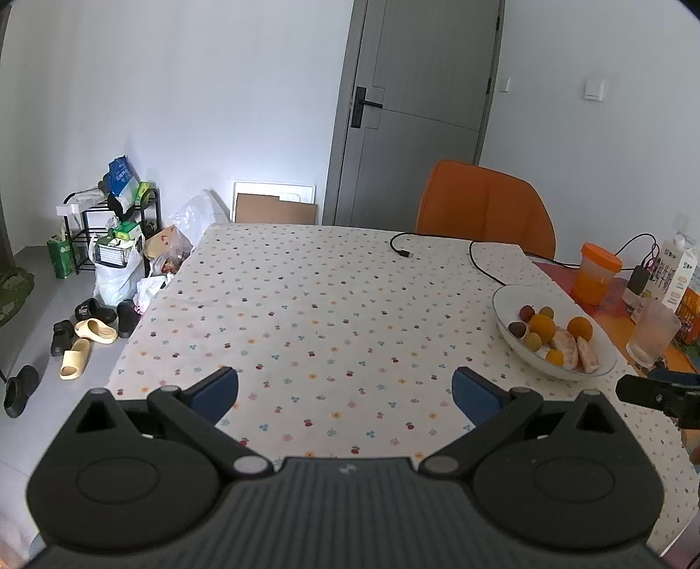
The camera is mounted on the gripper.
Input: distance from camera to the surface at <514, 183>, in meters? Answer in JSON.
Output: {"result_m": 0.877}
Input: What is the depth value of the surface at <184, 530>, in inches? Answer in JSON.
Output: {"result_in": 1.5}
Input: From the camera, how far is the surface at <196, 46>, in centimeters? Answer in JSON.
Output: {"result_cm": 121.4}
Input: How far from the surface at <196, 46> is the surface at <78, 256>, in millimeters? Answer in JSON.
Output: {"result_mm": 1475}
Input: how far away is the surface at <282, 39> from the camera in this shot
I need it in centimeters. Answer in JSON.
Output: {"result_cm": 128.1}
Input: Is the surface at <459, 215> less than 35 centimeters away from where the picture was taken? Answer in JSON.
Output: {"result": false}
